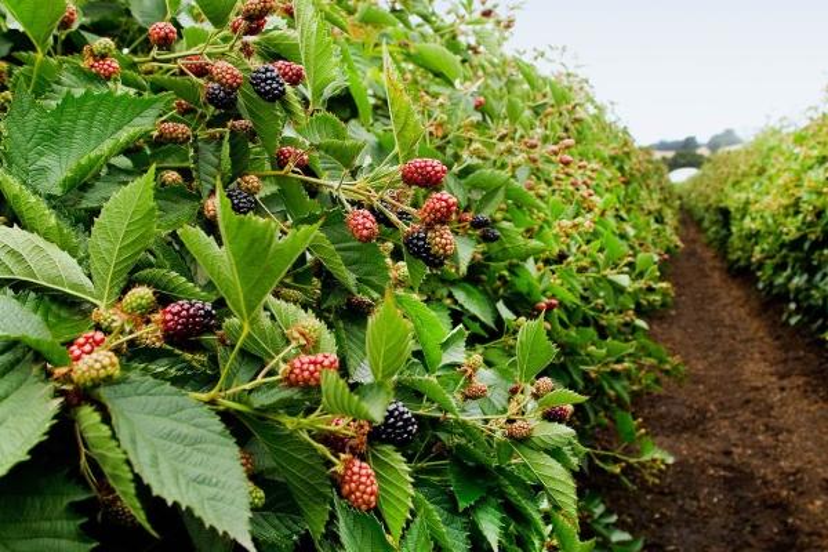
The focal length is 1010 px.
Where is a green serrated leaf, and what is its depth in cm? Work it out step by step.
Pixel: (122, 236)
Edges: (101, 304), (151, 169)
Apparent size = √((151 − 101)² + (304 − 169)²) = 144 px
Actual size ≈ 7.2 cm
Distance from the camera = focal length × actual size ÷ apparent size = 1010 × 7.2 ÷ 144 = 50.5 cm
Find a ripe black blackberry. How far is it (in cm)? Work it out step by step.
Pixel: (188, 319)
Edges: (160, 324), (214, 315)
Apparent size = √((214 − 160)² + (324 − 315)²) = 55 px
Actual size ≈ 2.7 cm
Distance from the camera = focal length × actual size ÷ apparent size = 1010 × 2.7 ÷ 55 = 49.6 cm
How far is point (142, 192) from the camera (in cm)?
51.0
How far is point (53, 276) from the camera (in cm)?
50.6
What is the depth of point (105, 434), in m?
0.429
